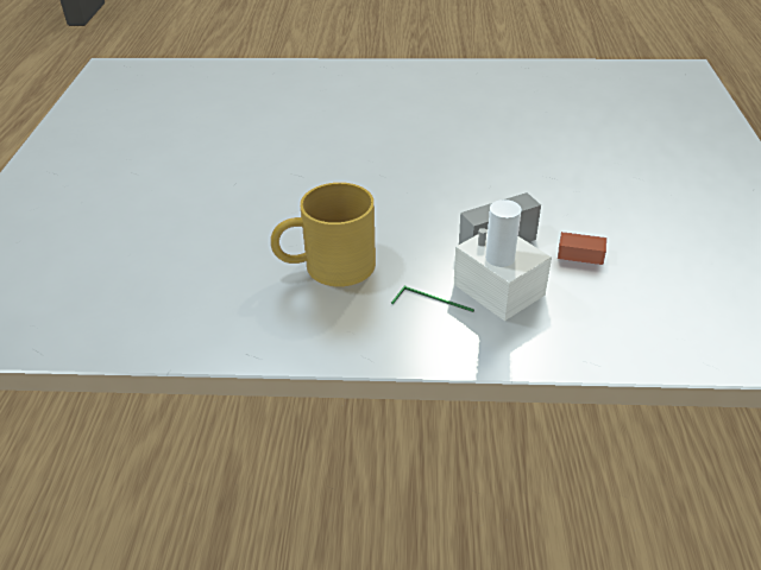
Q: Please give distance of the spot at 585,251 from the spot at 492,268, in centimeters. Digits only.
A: 14
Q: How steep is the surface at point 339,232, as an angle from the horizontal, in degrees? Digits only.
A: 90
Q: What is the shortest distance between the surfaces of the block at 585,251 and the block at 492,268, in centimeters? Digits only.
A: 6
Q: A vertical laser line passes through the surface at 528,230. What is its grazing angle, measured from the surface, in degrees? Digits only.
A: 0
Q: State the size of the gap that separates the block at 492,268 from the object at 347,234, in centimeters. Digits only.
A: 9
